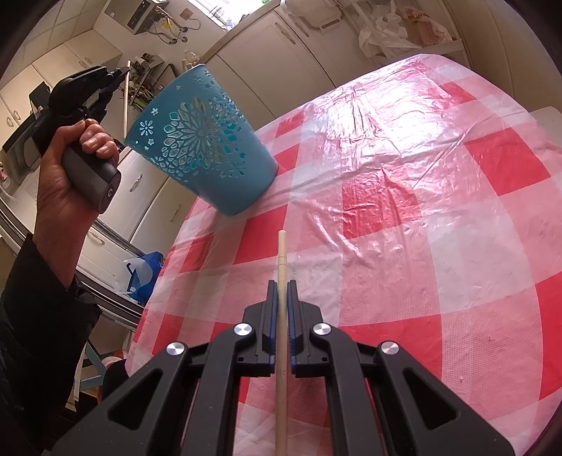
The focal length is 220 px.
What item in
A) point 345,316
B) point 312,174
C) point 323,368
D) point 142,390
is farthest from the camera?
point 312,174

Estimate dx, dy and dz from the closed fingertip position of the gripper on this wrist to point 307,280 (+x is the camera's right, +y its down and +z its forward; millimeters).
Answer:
(15, -7, 9)

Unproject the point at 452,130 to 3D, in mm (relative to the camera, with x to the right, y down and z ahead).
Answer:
(137, -84, 118)

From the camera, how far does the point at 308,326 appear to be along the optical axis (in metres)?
0.081

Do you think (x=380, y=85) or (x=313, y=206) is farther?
(x=380, y=85)

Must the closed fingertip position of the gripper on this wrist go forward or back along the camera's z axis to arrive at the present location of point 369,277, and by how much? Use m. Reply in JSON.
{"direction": "back", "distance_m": 0.018}

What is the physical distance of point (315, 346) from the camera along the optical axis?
72 mm

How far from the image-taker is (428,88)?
0.523ft

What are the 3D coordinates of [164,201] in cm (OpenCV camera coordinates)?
(-75.0, -21.0, 121.4)

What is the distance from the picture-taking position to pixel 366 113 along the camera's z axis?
206mm

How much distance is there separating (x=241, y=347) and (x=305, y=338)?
0.081 ft

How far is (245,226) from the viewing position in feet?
0.741

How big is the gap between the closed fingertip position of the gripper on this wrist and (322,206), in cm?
7.9

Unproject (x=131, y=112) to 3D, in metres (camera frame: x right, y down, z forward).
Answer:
(-1.394, -1.136, 1.392)

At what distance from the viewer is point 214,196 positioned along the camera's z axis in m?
0.233

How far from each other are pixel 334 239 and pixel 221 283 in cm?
11.4

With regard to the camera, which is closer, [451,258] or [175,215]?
[451,258]

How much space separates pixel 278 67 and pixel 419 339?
1.115m

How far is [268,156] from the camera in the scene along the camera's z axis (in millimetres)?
242

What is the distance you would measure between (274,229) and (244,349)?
0.129m

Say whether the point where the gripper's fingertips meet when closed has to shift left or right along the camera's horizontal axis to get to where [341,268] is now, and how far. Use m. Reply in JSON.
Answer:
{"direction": "right", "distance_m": 0.035}

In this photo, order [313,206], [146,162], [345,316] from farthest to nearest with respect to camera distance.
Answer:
[146,162], [313,206], [345,316]

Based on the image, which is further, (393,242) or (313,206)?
(313,206)

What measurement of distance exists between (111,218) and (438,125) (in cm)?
133.2

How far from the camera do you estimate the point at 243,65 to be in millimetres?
803

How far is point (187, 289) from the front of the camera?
22.7 cm

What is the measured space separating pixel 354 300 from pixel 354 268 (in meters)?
0.020
